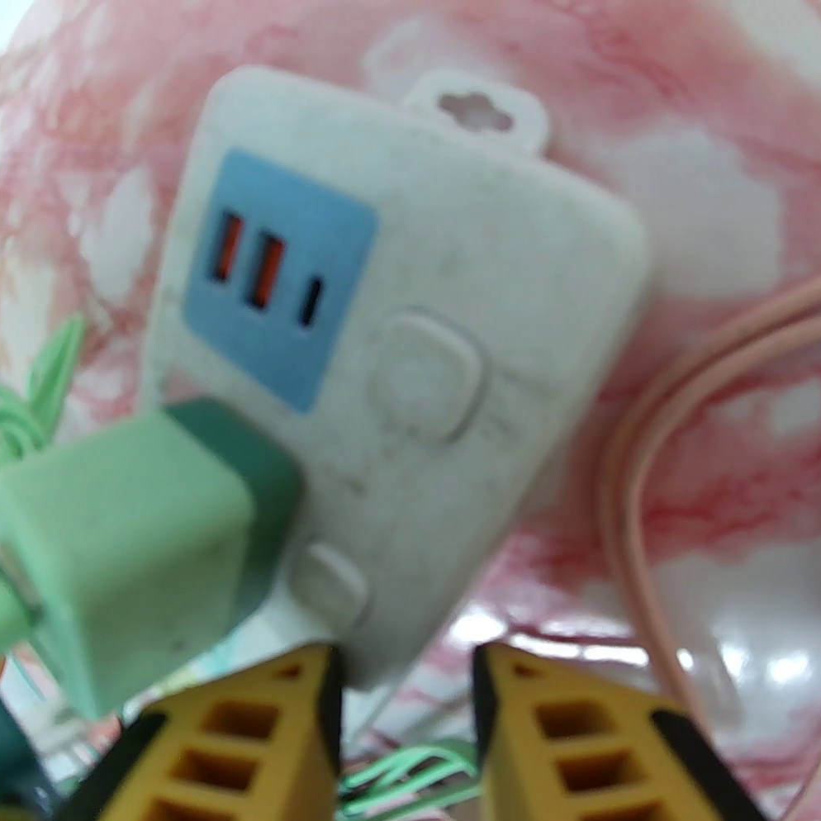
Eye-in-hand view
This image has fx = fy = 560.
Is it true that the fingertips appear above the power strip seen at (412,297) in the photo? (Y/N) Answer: N.
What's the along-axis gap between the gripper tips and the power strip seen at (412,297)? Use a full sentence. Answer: In the gripper's forward direction, the gap from the tips to the power strip seen at (412,297) measures 0.009 meters.
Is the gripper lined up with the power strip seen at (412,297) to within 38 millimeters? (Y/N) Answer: N.
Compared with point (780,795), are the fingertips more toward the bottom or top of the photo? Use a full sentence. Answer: The fingertips are nearer the top of the photo than point (780,795).
